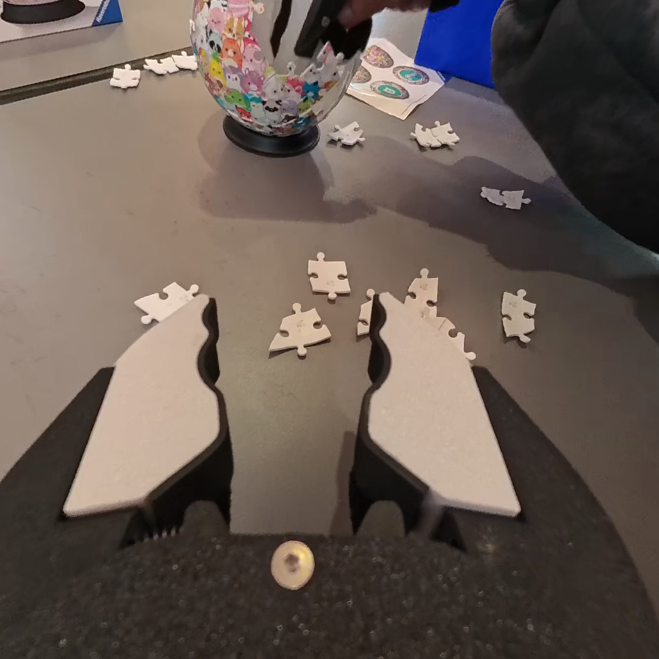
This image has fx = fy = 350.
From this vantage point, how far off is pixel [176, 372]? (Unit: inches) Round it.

around 3 in

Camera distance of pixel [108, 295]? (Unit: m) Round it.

around 0.20 m

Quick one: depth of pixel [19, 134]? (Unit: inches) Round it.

around 10 in

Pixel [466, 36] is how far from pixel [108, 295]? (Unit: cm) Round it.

around 48 cm

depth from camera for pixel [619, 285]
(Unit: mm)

around 298 mm

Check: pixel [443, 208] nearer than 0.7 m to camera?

yes

